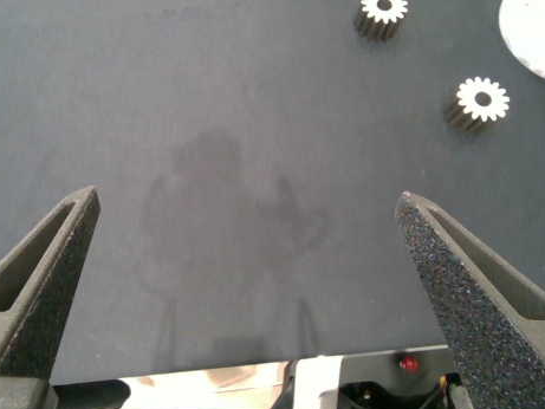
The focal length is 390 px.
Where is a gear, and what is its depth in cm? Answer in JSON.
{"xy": [380, 23], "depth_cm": 35.9}
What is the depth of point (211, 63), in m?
0.381
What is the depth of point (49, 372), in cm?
8.7
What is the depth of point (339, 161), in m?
0.348
